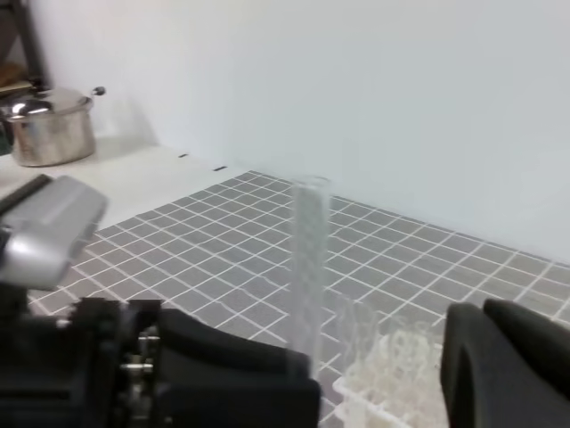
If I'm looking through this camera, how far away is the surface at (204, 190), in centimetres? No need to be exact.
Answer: 100
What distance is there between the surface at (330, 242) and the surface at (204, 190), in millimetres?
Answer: 305
